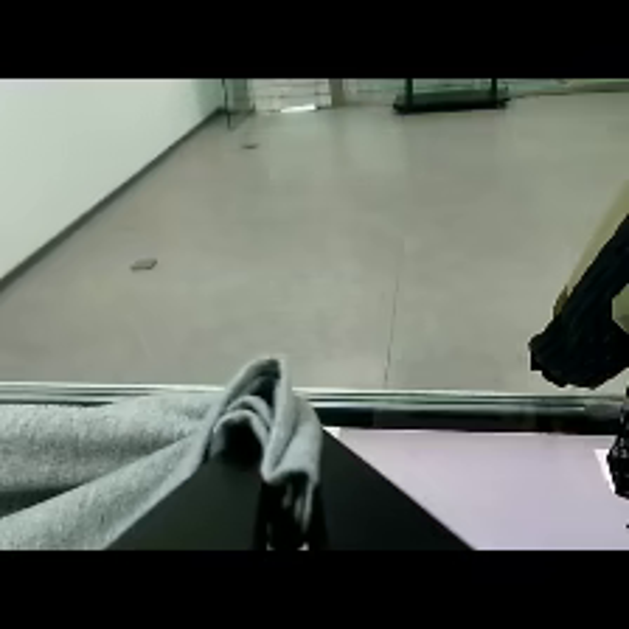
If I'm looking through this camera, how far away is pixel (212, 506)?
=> About 13.5 cm.
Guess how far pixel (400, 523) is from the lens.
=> About 12.8 cm.
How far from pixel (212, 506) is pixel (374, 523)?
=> About 3.4 cm.
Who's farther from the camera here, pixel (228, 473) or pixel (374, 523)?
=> Pixel (228, 473).
